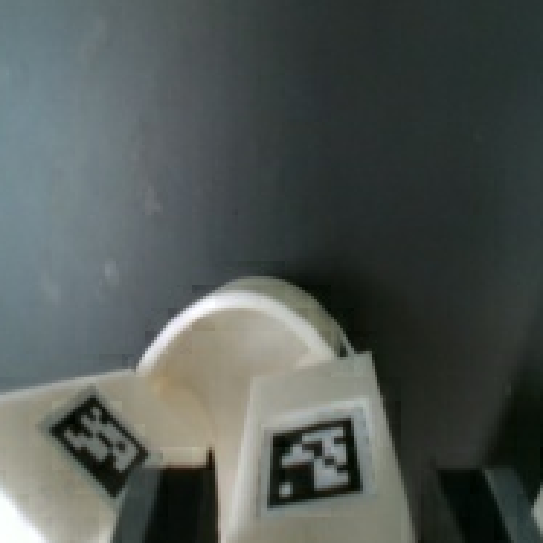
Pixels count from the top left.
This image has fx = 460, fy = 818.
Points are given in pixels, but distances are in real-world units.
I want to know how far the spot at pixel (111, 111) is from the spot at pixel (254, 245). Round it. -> Approx. 3 inches.
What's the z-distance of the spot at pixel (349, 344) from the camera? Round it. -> Approx. 7 inches.
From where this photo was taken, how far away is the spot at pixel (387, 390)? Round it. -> Approx. 7 inches.
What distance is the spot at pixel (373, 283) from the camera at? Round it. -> Approx. 7 inches.
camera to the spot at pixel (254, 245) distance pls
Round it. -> Approx. 7 inches.
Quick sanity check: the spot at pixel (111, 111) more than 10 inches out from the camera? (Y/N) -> N.
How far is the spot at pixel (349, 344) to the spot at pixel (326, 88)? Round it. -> Approx. 2 inches.
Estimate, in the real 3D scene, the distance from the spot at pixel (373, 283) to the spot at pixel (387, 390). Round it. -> Approx. 1 inch.
